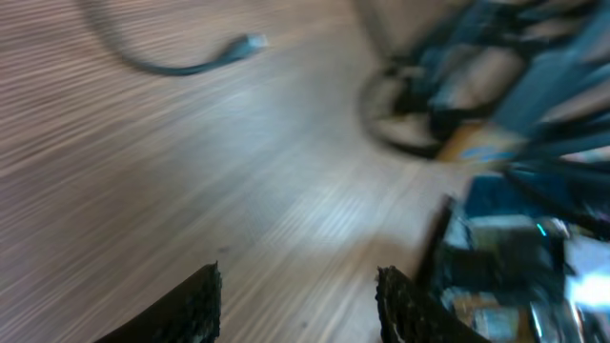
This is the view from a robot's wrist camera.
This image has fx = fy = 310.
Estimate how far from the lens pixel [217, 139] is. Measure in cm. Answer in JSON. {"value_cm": 23.2}
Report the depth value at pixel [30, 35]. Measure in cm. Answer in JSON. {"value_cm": 15.9}
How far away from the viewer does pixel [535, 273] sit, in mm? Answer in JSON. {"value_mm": 364}
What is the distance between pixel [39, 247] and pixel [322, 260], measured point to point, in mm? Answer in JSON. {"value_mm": 217}
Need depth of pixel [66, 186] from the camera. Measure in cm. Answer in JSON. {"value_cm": 16.3}
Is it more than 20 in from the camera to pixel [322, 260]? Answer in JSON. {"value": false}
